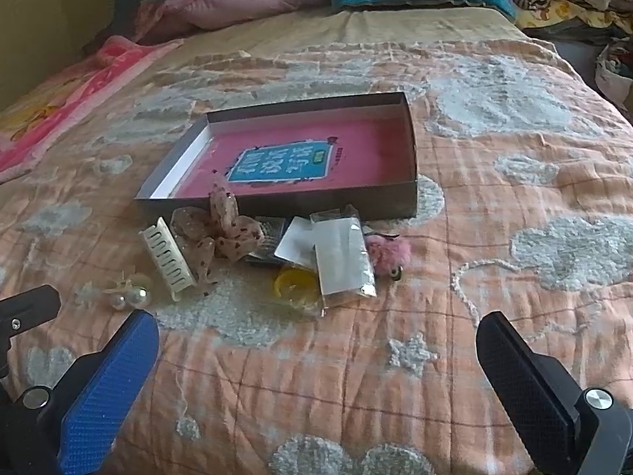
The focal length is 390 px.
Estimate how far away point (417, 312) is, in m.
0.284
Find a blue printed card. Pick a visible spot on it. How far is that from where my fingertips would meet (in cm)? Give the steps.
Where the fingertips would meet: at (321, 314), depth ≈ 12.9 cm
Blue printed card: at (295, 161), depth ≈ 47.2 cm
Ahead = object depth - fingertip depth = 47.2 - 12.9 = 34.3 cm
Right of the fingertips ≈ -2.9 cm
Down from the fingertips ≈ -9.2 cm
Straight-line distance = √(ahead² + right² + down²) = √(34.3² + (-2.9)² + (-9.2)²) = 35.6 cm
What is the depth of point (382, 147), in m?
0.474
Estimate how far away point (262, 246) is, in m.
0.349
